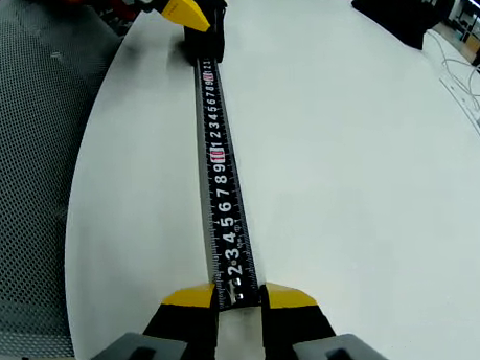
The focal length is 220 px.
[request] What distance is the tape measure from the camera at, in cm? Number only.
[reply] 11.1
[request] Please work out how wide the tape measure is. I need it in cm. Number only.
[reply] 2.3
